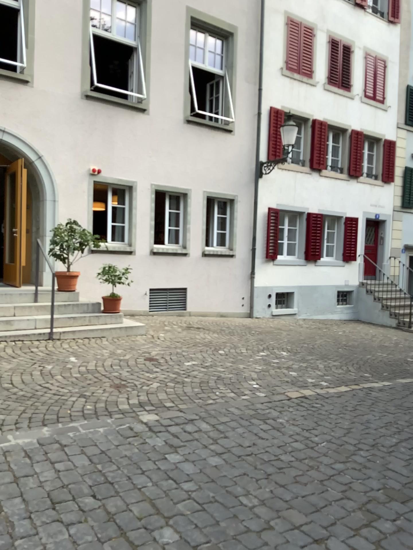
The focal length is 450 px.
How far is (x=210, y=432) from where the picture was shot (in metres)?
3.80

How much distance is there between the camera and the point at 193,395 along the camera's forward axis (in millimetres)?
4766

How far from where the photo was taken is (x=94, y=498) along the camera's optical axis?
2586 millimetres

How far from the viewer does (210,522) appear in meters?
2.44

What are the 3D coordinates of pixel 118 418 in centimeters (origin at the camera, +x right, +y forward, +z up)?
(-77, 392, -126)

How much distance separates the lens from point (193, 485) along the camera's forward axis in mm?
2826

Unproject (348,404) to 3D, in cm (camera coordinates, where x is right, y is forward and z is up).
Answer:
(150, 483, -139)

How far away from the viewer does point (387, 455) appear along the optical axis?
11.4 feet

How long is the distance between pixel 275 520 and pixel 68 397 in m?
2.51

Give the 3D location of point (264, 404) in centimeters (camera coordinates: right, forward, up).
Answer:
(59, 466, -134)

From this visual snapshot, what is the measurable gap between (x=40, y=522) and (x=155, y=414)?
5.92ft

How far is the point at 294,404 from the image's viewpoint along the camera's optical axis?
15.5 ft

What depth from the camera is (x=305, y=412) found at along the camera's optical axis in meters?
4.46

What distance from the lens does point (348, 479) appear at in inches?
120
